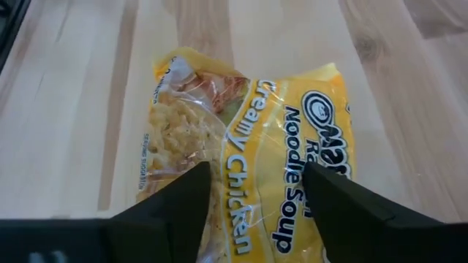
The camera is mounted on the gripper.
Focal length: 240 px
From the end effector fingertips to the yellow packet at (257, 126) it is 1.0 inches.
